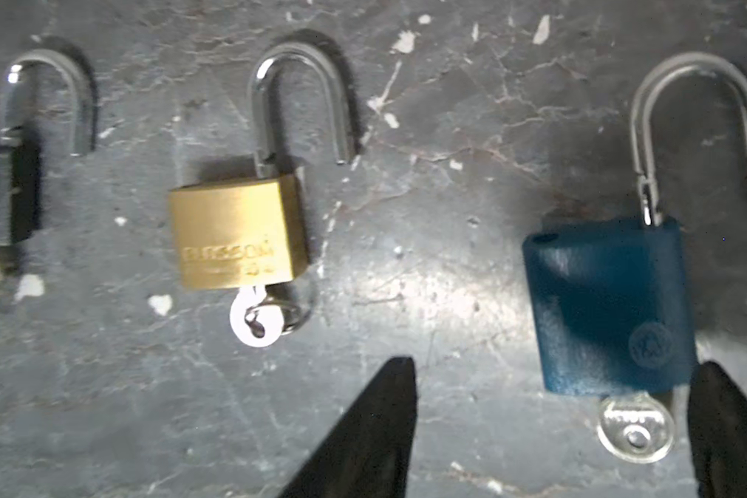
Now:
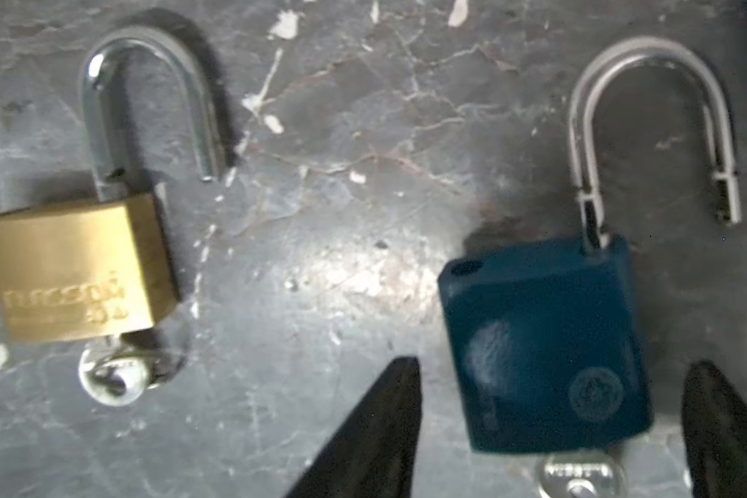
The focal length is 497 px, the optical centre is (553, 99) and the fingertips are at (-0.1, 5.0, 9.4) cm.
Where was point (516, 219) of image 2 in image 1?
[584, 202]
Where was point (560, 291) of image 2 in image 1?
[621, 261]
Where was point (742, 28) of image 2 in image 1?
out of view
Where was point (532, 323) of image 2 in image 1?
[597, 287]
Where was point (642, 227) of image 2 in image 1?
[690, 211]
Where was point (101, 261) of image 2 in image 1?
[257, 226]
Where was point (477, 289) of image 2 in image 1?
[551, 258]
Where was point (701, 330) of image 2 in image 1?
[741, 302]
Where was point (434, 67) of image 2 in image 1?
[520, 76]
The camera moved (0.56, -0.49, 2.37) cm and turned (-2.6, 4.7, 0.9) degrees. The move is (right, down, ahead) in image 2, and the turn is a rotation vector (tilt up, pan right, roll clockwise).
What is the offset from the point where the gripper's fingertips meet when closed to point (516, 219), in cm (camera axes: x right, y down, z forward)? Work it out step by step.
In image 1: (584, 202)
Lens distortion: small
Without the rotation = (584, 202) rotated by (2.6, -4.7, -0.9) degrees = (545, 178)
Disparity in y = 178 - 219 = -41 px
Pixels from centre = 178 - 99 = 79 px
Depth = (focal length * move down - pixels from centre * move ahead) / disparity = (497 * (-0.49) - 79 * 2.37) / (-41) = (-243.53 - 187.23) / (-41) = -430.76 / (-41) = 10.5 cm
Right of the camera = (x - centre x) * depth / focal length = (516 - 553) * 10.5 / 497 = -0.8 cm
Down from the camera = (y - centre y) * depth / focal length = (219 - 99) * 10.5 / 497 = 2.5 cm
Offset = (right, down, depth) - fingertips = (-0.8, 2.5, 10.5) - (-0.1, 5.0, 9.4) = (-0.7, -2.5, 1.1) cm
Between the fingers? no
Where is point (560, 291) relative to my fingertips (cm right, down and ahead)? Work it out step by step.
In image 1: (621, 261)
Lens distortion: small
Without the rotation = (621, 261) rotated by (2.6, -4.7, -0.9) degrees = (581, 234)
Disparity in y = 234 - 291 = -57 px
Pixels from centre = 234 - 99 = 135 px
Depth = (focal length * move down - pixels from centre * move ahead) / disparity = (497 * (-0.49) - 135 * 2.37) / (-57) = (-243.53 - 319.95) / (-57) = -563.48 / (-57) = 9.9 cm
Right of the camera: about 0.1 cm
Down from the camera: about 3.6 cm
Offset = (right, down, depth) - fingertips = (0.1, 3.6, 9.9) - (-0.1, 5.0, 9.4) = (0.2, -1.4, 0.5) cm
Between the fingers? maybe
